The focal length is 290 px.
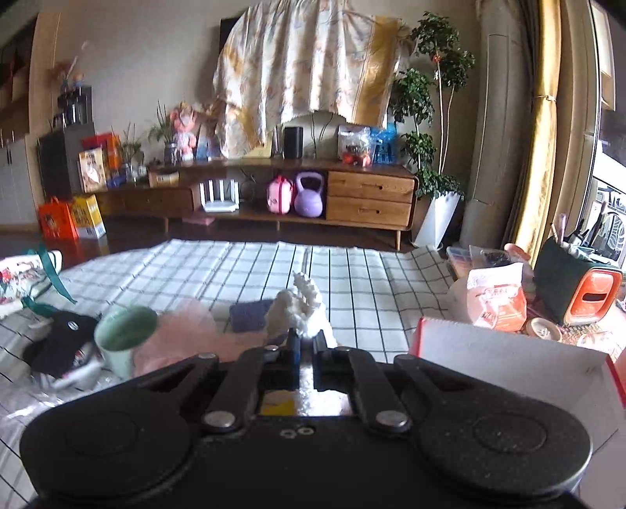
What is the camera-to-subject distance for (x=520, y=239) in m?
1.270

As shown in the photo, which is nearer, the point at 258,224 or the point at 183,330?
the point at 183,330

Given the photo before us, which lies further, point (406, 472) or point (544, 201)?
point (544, 201)

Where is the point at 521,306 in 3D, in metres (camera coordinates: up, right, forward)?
(-0.065, 0.344, 0.375)

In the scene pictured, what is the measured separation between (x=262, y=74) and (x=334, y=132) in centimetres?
59.5

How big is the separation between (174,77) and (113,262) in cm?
176.1

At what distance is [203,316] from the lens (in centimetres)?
27.4

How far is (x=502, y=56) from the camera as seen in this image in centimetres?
101.1

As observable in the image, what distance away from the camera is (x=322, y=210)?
1696 mm

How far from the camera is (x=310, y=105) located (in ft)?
5.009

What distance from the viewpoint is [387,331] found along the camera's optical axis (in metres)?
0.408

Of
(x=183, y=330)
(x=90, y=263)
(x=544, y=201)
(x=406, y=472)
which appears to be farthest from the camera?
(x=544, y=201)

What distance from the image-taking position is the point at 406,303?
46.2cm

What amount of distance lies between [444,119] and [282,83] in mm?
989

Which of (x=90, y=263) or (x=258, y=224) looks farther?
(x=258, y=224)

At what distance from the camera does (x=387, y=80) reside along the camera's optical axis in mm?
1416

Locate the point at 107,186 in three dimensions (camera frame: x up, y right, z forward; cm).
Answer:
(60.5, -150.4, 176.1)

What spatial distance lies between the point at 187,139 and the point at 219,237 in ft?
2.415

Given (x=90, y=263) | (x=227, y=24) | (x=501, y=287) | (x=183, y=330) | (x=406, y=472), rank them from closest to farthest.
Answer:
(x=406, y=472) < (x=183, y=330) < (x=501, y=287) < (x=90, y=263) < (x=227, y=24)

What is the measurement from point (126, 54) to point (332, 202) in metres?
2.031

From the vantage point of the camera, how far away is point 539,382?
9.64 inches

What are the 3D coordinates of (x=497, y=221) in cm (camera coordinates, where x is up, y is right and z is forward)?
(26.6, 112.0, 144.6)

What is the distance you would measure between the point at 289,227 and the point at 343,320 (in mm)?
1489
